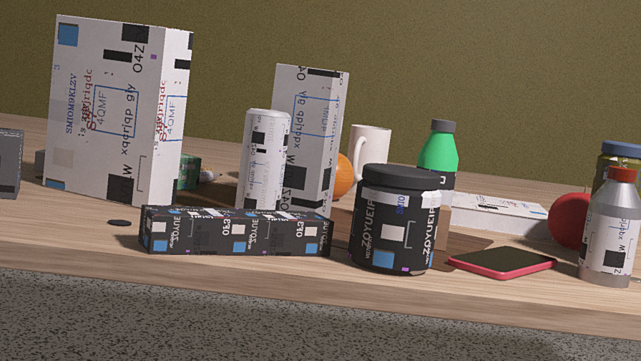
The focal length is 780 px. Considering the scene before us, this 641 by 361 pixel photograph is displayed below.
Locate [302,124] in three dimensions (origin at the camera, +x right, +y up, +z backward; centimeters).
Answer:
(-2.2, 6.9, -95.0)

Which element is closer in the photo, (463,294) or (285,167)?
(463,294)

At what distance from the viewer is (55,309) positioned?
2.522 metres

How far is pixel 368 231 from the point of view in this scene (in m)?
0.768

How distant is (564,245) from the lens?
102.4 cm

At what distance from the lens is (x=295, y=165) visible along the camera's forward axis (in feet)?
3.142

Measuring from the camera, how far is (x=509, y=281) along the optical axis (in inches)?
31.80

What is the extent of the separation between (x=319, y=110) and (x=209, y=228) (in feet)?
0.842

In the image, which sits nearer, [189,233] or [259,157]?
[189,233]

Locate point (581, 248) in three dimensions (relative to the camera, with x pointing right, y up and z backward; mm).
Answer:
(292, -76, -867)

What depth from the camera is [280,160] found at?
2.974 feet

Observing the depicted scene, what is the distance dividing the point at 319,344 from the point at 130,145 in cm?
171.2

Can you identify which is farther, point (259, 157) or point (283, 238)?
point (259, 157)

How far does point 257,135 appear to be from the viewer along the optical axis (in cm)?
89.4

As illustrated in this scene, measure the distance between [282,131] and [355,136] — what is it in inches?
15.47

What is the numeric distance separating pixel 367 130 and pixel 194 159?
1.024 feet

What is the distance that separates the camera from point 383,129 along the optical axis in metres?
1.319
